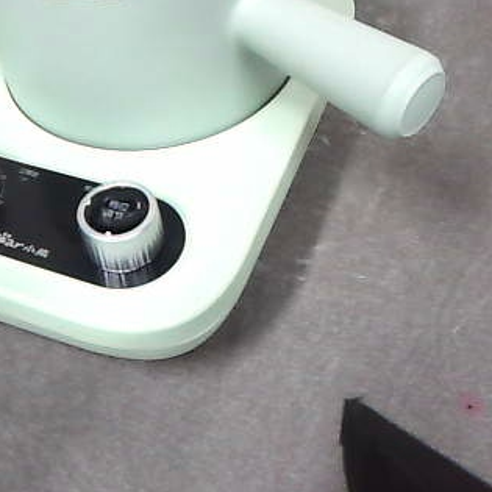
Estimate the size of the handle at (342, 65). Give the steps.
Real size ≈ 8.6 cm
Edge pixels: (235, 19), (437, 107)
Size in pixels = sqrt((437 - 235)^2 + (107 - 19)^2) = 220 px
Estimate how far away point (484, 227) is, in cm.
34.7
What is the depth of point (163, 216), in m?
0.301
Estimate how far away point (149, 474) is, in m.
0.290
